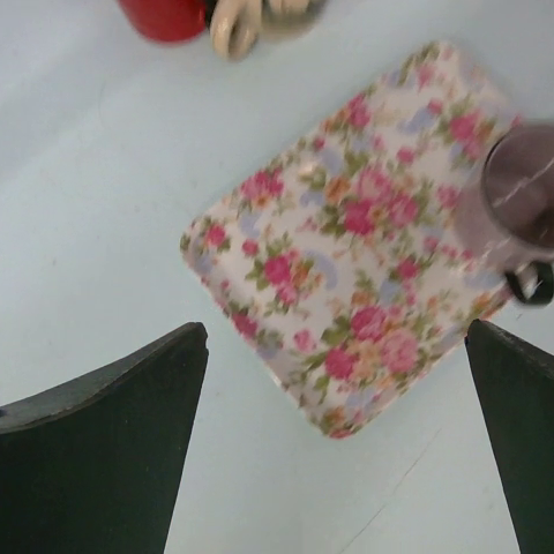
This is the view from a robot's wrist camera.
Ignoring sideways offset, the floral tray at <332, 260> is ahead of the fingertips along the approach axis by 17 centimeters.
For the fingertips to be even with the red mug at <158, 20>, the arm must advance 33 centimeters.
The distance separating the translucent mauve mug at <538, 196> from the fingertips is 29 centimeters.
